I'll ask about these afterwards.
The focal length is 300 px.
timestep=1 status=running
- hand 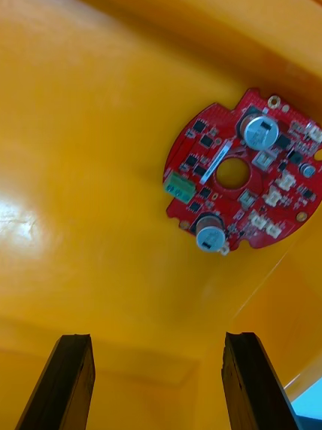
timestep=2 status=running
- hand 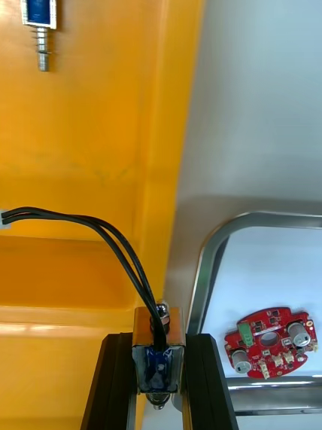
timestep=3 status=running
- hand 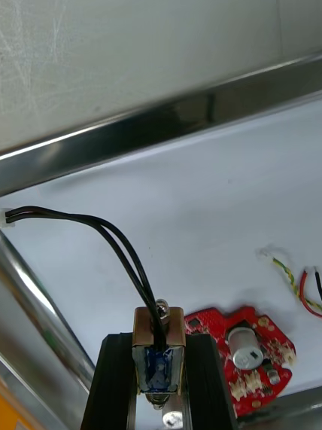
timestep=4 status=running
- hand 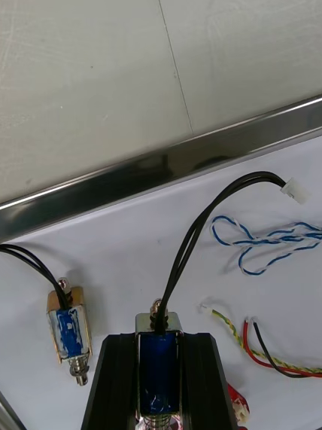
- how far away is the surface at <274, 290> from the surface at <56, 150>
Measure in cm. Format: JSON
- {"value_cm": 13.4}
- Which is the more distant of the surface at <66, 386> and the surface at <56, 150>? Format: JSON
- {"value": "surface at <66, 386>"}
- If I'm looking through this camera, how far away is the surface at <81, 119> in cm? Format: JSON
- {"value_cm": 11.7}
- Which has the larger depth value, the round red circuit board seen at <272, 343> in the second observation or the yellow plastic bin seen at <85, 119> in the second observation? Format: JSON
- {"value": "round red circuit board"}
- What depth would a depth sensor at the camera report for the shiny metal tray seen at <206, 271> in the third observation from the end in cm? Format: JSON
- {"value_cm": 22.4}
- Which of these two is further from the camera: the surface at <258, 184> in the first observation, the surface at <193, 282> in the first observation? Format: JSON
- {"value": "surface at <193, 282> in the first observation"}
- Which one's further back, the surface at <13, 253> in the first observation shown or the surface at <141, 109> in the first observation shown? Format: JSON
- {"value": "surface at <13, 253> in the first observation shown"}
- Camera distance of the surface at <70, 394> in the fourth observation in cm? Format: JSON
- {"value_cm": 16.1}
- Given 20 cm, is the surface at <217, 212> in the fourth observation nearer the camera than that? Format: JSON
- {"value": true}
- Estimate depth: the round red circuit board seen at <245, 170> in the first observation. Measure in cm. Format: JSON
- {"value_cm": 16.7}
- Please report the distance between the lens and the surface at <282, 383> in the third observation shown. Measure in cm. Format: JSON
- {"value_cm": 18.8}
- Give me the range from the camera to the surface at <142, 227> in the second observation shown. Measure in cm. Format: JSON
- {"value_cm": 15.9}
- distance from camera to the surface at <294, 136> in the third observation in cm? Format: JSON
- {"value_cm": 12.2}
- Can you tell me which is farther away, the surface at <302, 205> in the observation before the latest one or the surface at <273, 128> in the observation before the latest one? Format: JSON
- {"value": "surface at <302, 205> in the observation before the latest one"}
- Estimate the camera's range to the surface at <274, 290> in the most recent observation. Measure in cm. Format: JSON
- {"value_cm": 16.5}
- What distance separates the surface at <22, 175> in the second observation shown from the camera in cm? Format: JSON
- {"value_cm": 20.8}
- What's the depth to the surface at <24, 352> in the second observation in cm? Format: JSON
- {"value_cm": 30.3}
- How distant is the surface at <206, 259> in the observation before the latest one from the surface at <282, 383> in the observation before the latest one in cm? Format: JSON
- {"value_cm": 10.6}
